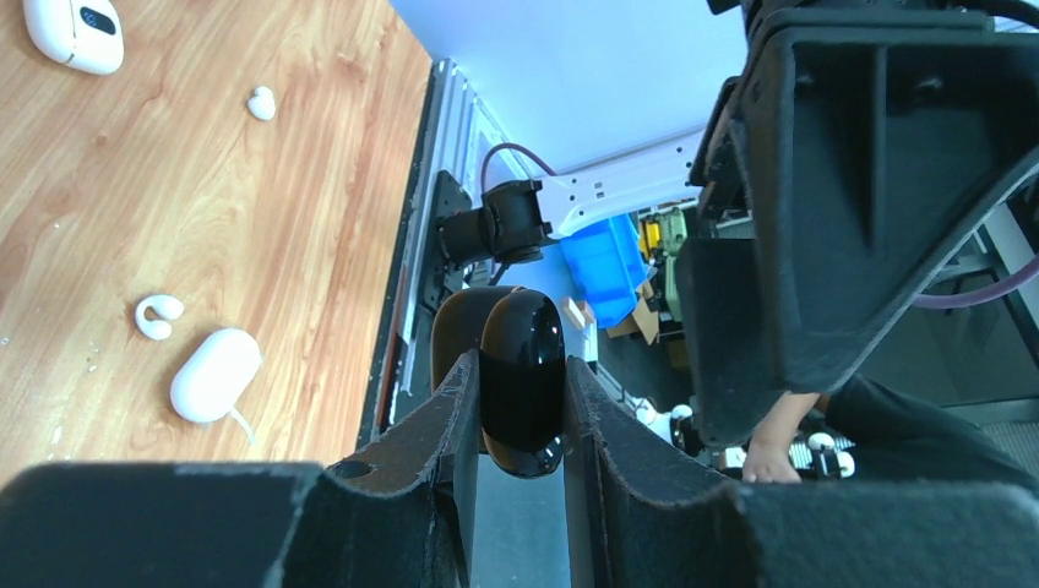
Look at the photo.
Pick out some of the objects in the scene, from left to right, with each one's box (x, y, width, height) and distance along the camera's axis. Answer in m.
white earbud: [135, 294, 50, 47]; 0.330 m
white earbud: [247, 86, 30, 35]; 0.437 m
cardboard box: [606, 281, 53, 63]; 3.870 m

